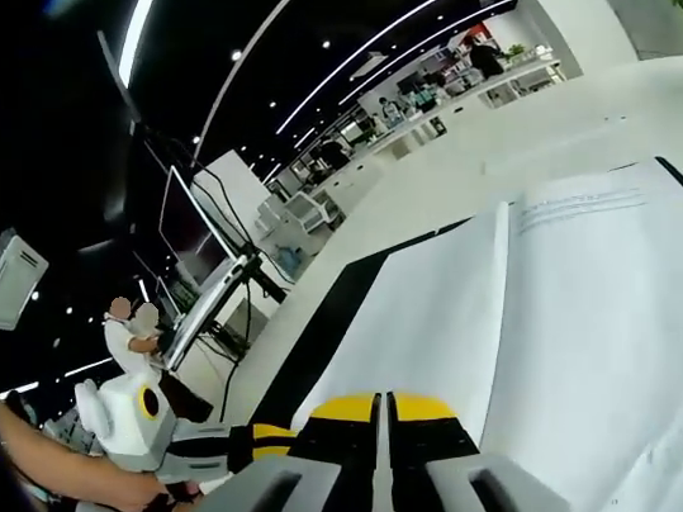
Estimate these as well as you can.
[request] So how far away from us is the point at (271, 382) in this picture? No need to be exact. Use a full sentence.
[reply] The point at (271, 382) appears at a camera distance of 13in.
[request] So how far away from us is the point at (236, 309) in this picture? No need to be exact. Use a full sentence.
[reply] The point at (236, 309) appears at a camera distance of 74in.
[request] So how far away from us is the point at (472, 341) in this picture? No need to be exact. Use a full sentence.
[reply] The point at (472, 341) appears at a camera distance of 6in.
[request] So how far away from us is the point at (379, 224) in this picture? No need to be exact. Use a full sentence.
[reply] The point at (379, 224) appears at a camera distance of 21in.
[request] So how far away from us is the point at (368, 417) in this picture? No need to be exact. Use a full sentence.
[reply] The point at (368, 417) appears at a camera distance of 3in.
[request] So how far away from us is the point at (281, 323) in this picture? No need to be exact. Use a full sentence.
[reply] The point at (281, 323) appears at a camera distance of 19in.
